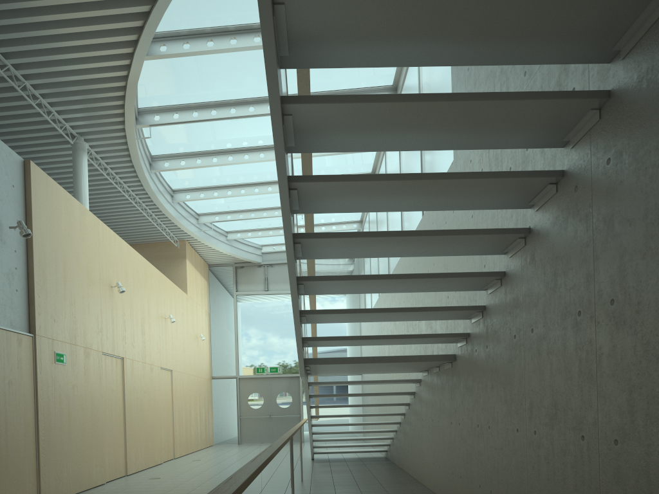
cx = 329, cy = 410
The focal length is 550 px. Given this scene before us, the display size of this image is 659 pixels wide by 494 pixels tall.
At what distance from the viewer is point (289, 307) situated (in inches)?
678

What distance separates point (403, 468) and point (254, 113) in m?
6.20

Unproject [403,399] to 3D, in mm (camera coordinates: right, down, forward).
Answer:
(1202, -187, 8917)

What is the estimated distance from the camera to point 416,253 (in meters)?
3.86

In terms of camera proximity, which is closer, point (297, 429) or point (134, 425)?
point (297, 429)

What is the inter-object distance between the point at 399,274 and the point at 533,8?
193 cm

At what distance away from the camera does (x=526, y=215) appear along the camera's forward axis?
355cm

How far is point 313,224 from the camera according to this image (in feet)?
15.4

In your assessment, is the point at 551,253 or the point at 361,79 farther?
the point at 361,79

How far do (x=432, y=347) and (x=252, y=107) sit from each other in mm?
5385

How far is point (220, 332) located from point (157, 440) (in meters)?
6.69

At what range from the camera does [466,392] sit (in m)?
5.11

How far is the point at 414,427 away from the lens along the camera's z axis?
7.92m

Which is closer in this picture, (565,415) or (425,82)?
(565,415)

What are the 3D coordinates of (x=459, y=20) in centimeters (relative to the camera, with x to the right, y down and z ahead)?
(52, -157, 220)

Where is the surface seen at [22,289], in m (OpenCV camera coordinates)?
(-3.56, -1.41, 6.34)

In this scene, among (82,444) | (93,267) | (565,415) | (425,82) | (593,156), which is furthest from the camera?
(93,267)

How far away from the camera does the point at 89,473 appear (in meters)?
7.86

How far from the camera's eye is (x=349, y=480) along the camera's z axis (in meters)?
7.99

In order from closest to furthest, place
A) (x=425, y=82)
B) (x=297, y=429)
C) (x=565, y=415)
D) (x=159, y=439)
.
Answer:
(x=565, y=415)
(x=297, y=429)
(x=425, y=82)
(x=159, y=439)

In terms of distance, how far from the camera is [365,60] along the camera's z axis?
2439mm

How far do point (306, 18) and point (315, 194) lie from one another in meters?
1.03

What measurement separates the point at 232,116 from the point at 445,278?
6.42 metres
